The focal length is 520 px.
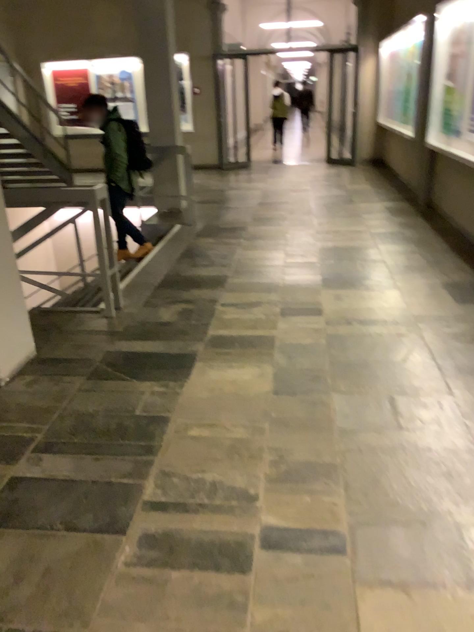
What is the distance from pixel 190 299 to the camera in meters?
3.96

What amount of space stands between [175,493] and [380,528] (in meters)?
0.76

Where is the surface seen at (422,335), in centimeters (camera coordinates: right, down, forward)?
(115, 17, 323)

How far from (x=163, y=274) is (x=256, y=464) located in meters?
2.72

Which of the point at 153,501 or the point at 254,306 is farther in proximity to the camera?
the point at 254,306

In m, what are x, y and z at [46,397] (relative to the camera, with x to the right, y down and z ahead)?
(-0.98, 0.46, 2.69)

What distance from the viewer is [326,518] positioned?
1852 millimetres

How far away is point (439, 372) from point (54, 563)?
82.4 inches

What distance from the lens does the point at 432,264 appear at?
14.6ft

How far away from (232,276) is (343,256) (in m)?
1.07

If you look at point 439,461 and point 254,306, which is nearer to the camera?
point 439,461

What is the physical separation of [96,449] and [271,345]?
129 centimetres

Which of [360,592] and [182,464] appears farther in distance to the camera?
[182,464]

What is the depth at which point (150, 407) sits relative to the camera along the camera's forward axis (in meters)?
2.58

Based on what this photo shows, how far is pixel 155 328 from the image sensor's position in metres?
3.46

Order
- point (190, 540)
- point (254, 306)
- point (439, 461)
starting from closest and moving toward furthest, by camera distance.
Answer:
point (190, 540) → point (439, 461) → point (254, 306)

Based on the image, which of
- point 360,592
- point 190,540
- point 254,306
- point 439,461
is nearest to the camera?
point 360,592

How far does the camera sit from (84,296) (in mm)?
3920

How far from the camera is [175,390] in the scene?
2732 millimetres

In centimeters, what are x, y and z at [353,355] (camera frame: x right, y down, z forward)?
(68, 27, 302)

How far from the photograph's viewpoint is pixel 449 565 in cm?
166

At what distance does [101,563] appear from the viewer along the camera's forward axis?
67.7 inches

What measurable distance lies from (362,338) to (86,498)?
6.25 feet
